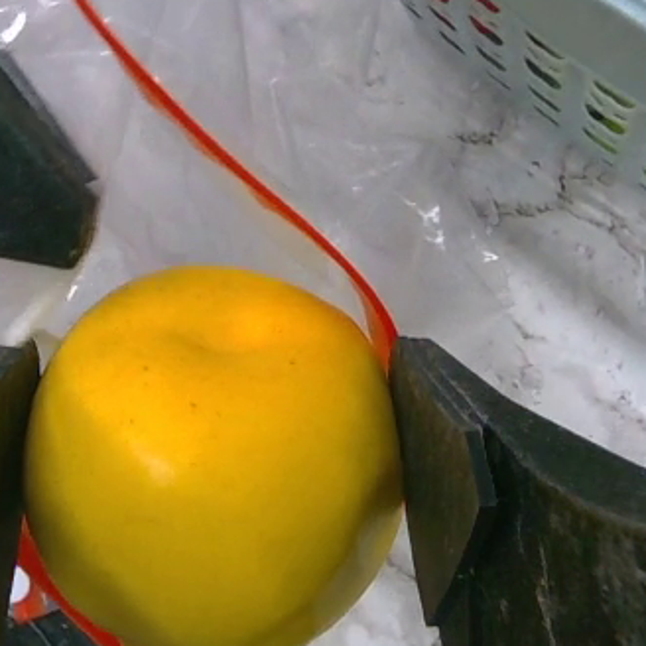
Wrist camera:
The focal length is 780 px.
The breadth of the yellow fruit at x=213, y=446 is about 0.065 m.
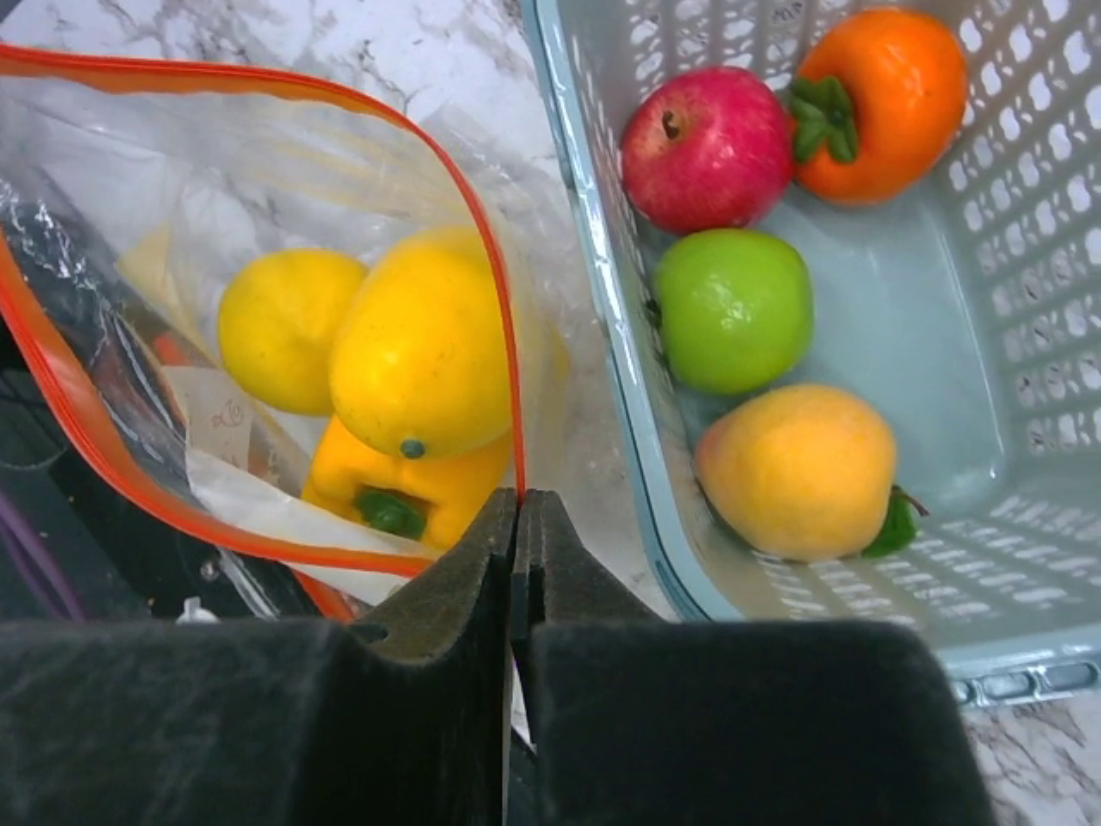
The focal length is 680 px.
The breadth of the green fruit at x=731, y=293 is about 0.066 m.
